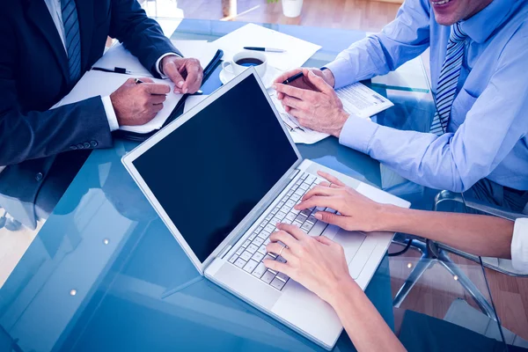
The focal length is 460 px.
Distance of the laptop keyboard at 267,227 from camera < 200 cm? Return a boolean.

true

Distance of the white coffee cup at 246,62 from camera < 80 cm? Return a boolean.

false

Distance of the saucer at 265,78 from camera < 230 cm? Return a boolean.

true

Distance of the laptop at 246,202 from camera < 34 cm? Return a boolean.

false

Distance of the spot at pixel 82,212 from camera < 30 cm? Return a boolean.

false

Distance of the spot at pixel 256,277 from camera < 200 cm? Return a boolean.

true

